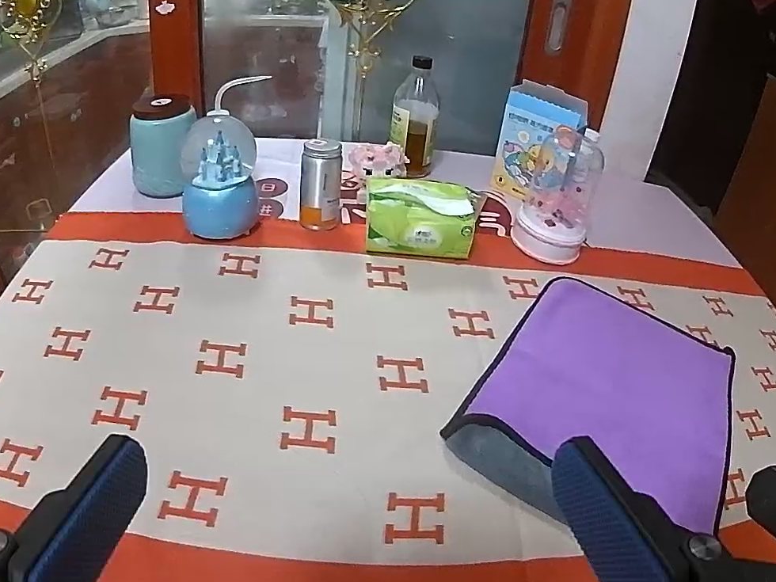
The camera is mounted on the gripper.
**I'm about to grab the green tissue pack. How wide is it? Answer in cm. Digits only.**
14

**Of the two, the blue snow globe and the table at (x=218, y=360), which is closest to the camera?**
table

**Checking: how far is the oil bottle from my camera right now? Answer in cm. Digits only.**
72

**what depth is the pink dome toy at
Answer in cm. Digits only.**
61

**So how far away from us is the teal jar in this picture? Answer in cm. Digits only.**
63

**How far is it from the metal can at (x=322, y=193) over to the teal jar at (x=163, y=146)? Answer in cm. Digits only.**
24

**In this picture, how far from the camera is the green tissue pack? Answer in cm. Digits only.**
58

